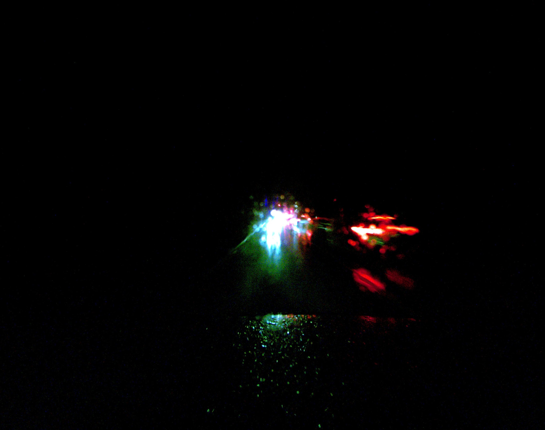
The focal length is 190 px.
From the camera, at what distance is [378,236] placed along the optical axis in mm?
6073

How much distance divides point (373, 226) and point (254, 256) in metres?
4.54

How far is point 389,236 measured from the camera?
5.76m

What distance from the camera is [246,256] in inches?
298

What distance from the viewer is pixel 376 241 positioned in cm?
586

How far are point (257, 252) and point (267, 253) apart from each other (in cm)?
64

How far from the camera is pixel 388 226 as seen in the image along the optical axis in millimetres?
6014

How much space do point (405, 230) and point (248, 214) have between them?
33.6m

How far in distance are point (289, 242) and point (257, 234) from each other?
5790mm

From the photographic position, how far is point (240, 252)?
8853 millimetres

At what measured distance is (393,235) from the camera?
567cm

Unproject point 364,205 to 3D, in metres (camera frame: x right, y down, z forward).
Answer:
(25.76, -3.36, 54.11)

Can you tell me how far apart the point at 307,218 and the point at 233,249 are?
14884 mm

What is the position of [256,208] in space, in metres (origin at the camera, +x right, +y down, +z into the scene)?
(-4.95, -2.43, 55.82)

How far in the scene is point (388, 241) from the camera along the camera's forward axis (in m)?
5.88

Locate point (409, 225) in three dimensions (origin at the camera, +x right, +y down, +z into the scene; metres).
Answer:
(4.08, 0.25, 5.77)

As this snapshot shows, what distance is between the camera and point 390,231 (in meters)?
5.89
